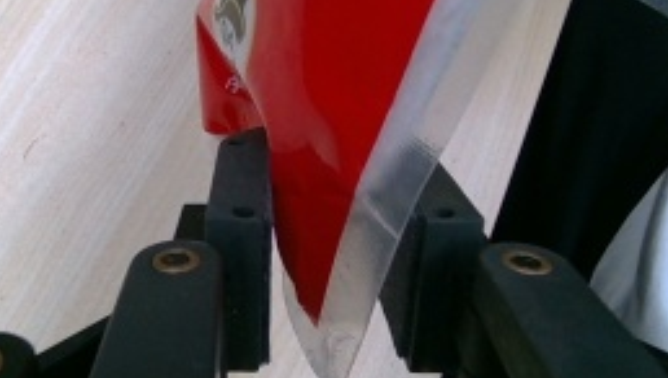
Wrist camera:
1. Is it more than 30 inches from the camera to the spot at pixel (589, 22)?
Nope.
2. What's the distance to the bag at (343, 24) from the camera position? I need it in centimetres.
Approx. 7.3 centimetres.
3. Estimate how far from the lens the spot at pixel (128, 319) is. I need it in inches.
Approx. 2.4 inches.
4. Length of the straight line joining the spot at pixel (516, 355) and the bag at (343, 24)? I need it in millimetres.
Approx. 45 millimetres.
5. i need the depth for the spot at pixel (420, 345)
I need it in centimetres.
Approx. 8.9 centimetres.
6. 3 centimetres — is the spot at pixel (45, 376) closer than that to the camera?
Nope.
